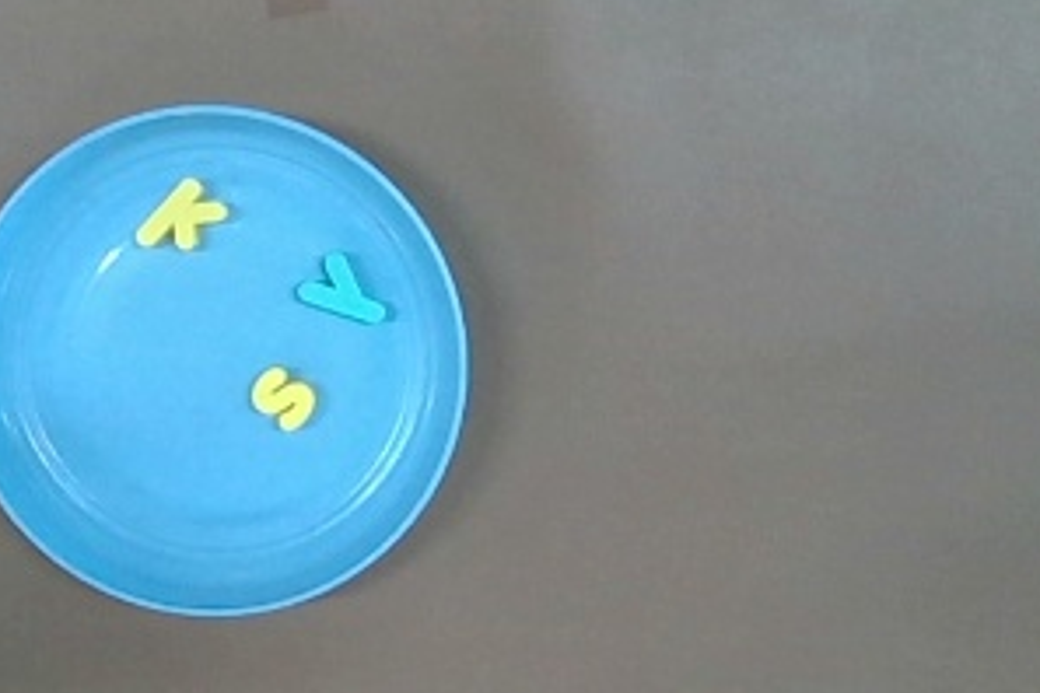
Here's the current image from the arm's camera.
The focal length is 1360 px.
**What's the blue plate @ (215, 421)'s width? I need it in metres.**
Something like 0.197 metres.

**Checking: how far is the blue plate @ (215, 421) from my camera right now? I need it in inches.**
Somewhere near 21.3 inches.

